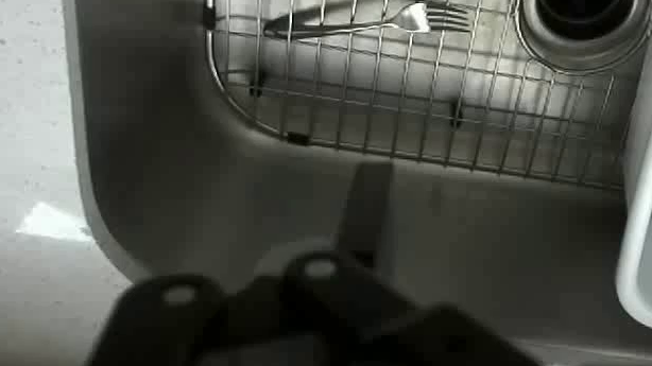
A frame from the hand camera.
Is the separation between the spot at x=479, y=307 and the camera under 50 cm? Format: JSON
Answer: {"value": false}
